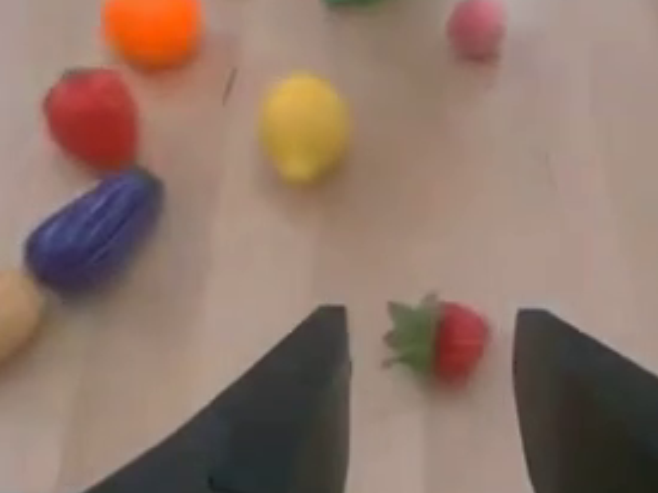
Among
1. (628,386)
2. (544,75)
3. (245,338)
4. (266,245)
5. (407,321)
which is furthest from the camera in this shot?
(544,75)

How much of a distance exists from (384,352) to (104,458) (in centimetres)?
12.0

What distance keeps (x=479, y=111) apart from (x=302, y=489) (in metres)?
0.36

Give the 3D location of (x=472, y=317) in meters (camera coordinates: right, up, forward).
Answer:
(0.058, -0.028, 0.312)

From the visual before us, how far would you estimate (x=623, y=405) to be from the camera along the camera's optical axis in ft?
0.25

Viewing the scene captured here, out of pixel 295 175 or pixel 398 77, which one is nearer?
pixel 295 175

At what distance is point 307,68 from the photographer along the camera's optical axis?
1.403 ft

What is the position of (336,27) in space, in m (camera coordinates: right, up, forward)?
(0.005, 0.126, 0.444)

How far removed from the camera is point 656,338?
1.084ft

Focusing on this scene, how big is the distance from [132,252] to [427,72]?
183 millimetres

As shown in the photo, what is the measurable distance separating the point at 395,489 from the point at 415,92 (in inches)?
8.28

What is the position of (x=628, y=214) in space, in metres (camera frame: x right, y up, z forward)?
(0.144, 0.016, 0.366)

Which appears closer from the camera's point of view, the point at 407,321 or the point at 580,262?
the point at 407,321

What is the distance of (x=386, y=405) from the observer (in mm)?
319

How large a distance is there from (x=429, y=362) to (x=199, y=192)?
0.15 m

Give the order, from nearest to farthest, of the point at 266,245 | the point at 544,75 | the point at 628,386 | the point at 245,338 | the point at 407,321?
the point at 628,386, the point at 407,321, the point at 245,338, the point at 266,245, the point at 544,75

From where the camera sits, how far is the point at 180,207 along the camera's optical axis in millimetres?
379

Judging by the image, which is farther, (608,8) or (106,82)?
(608,8)

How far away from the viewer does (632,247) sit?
35.6 centimetres

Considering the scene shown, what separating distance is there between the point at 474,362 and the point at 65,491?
0.17 metres

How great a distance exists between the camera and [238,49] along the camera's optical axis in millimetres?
438

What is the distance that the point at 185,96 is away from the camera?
41.9 cm

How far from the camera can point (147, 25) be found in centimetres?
41.0
